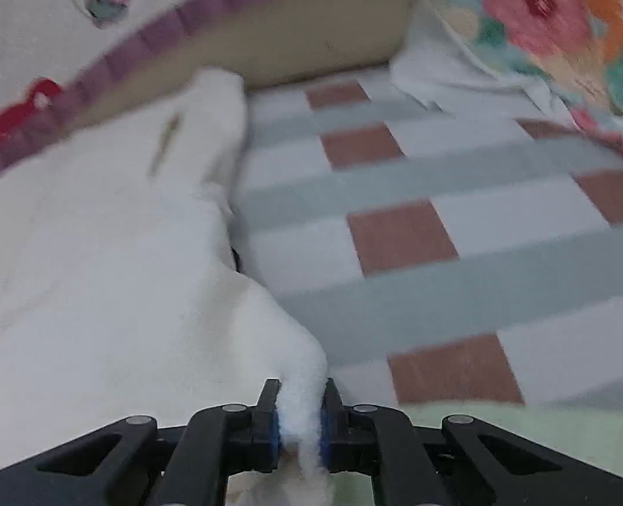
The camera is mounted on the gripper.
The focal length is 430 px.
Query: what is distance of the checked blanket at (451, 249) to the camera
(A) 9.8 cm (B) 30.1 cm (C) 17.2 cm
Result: B
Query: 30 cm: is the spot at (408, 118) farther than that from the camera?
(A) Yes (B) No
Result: A
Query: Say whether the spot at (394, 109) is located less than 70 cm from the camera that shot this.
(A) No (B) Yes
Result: B
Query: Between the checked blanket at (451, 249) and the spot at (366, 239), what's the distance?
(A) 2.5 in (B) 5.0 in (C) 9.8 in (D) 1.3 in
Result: A
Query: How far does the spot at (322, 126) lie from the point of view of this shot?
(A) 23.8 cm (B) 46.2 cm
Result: B
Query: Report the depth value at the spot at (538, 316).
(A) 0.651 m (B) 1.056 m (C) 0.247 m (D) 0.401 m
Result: C
